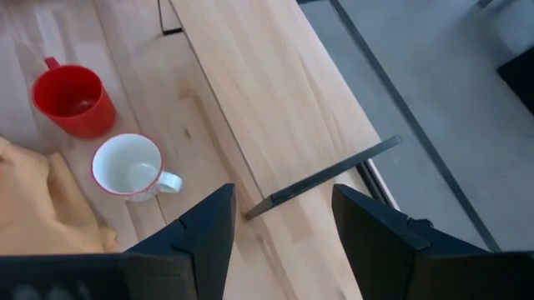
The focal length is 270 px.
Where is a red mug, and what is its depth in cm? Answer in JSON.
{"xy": [69, 95], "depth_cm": 41.7}
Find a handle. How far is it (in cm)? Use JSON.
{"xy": [169, 182], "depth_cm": 36.0}
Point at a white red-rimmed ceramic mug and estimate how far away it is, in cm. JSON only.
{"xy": [130, 175], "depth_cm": 43.2}
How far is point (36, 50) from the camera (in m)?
0.456
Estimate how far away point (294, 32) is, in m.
0.422
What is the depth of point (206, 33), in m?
0.381
